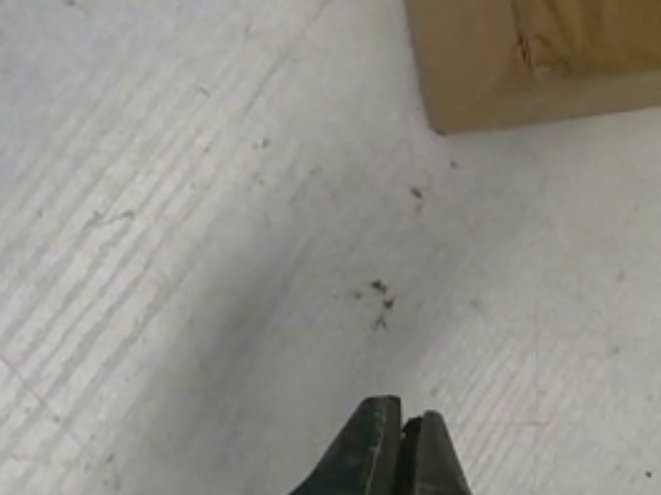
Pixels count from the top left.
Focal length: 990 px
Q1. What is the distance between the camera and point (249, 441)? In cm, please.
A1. 22.6 centimeters

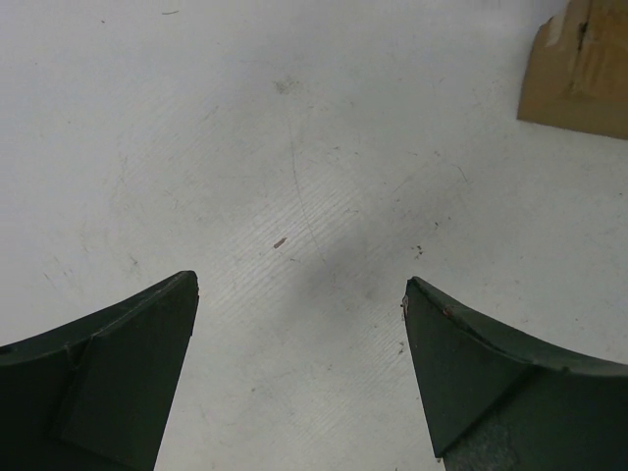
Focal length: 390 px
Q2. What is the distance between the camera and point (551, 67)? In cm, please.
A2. 26.0 centimeters

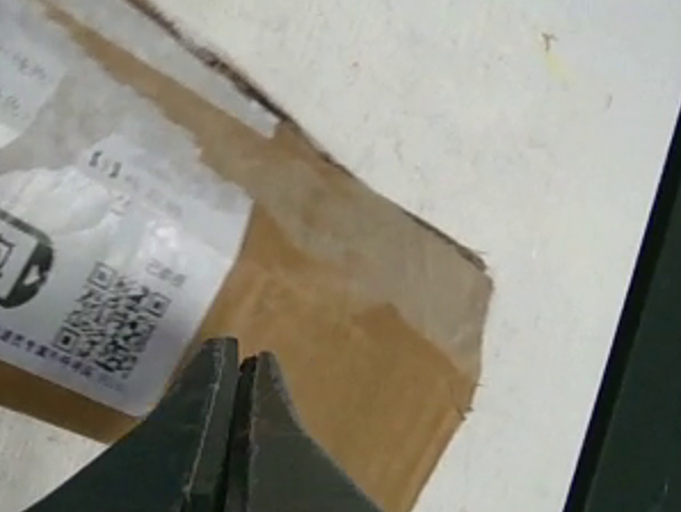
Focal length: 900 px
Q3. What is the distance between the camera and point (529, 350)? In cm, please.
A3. 36.6 centimeters

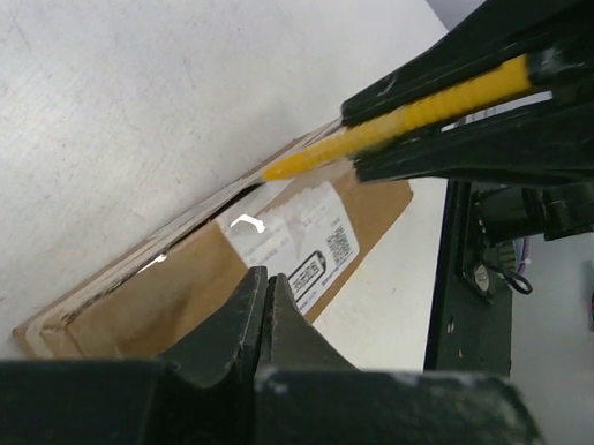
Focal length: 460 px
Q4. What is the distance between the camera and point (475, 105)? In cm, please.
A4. 13.4 centimeters

